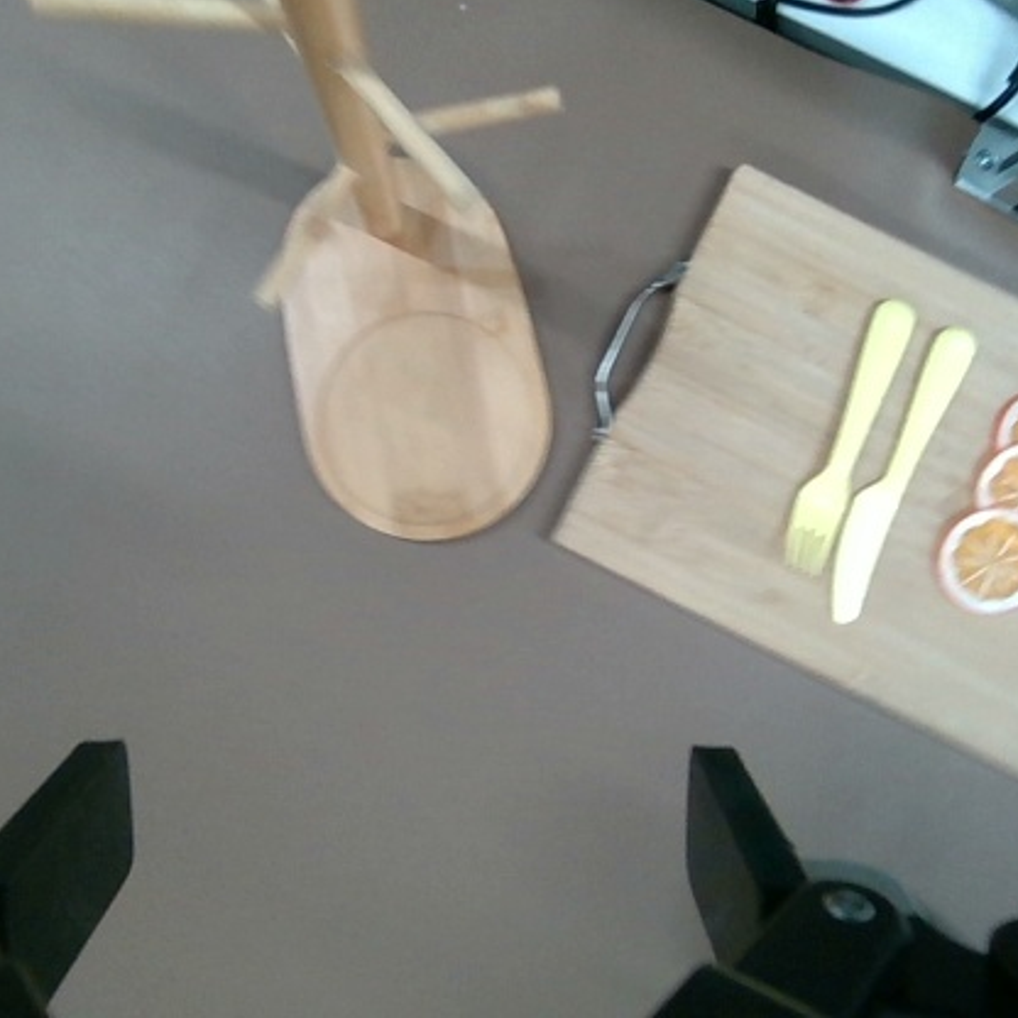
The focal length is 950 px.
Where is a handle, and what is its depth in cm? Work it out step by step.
Position in the image: (887, 338)
Edge pixels: (842, 471), (899, 302)
Span in pixels = √((899 − 842)² + (471 − 302)²) = 178 px
Physical span ≈ 9.9 cm
Depth = focal length × physical span ÷ span in pixels = 950 × 9.9 ÷ 178 = 52.8 cm
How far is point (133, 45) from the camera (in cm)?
55.9
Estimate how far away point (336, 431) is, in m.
0.531
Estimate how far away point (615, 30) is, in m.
0.556
